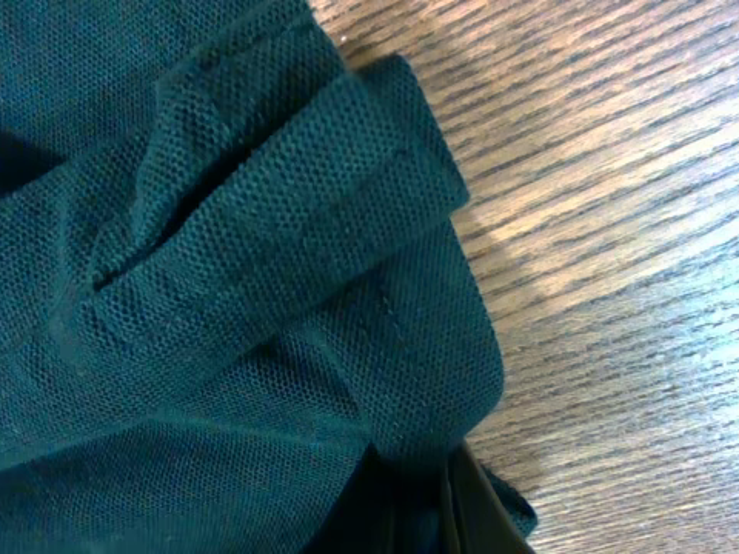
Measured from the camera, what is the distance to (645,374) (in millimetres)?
87

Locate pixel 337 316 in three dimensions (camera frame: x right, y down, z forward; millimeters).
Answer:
(-5, 6, 83)

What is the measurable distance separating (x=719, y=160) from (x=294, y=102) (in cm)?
6.8

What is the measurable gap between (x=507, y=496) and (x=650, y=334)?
0.042 metres

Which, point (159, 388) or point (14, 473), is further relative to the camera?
point (14, 473)

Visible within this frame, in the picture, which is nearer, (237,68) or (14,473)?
(237,68)

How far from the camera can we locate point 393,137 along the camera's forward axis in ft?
0.234

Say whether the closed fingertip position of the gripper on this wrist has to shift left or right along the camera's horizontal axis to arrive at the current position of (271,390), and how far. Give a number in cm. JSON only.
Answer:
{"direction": "left", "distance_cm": 2.5}

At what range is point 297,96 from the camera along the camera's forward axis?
0.252 ft

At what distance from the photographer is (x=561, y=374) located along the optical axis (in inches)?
3.55

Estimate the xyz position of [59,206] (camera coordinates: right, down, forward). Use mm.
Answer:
(-51, -12, 86)

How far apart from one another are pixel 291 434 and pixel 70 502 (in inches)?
2.30

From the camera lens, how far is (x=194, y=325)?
84mm

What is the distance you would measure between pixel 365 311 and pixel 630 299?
0.046 meters

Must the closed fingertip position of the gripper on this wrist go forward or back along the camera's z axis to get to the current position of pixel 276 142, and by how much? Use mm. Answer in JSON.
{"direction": "back", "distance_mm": 22}

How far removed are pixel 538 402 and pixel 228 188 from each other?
0.067 metres

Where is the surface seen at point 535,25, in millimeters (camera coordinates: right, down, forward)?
(26, -39, 76)

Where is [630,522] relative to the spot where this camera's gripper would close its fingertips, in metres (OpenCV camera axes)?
(0.044, 0.015, 0.001)

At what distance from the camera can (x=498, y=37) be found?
77 mm

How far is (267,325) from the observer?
8.4cm

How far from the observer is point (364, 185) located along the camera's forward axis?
0.074 metres

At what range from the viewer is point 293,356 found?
0.090 m

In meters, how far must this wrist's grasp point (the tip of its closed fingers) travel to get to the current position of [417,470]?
0.015

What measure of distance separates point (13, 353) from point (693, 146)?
0.124 meters

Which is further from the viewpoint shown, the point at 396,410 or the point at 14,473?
the point at 14,473
